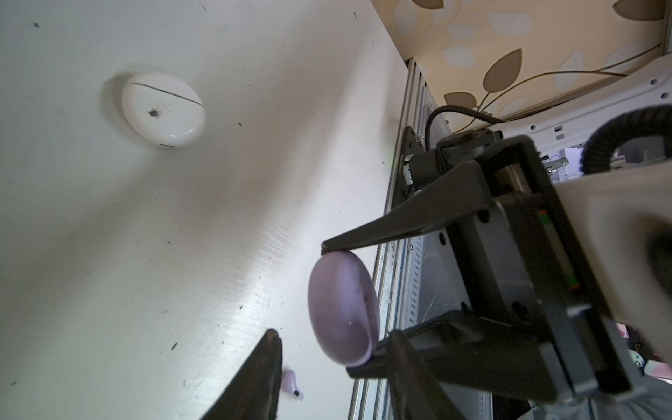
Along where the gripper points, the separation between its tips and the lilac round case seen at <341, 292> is 13 millimeters.
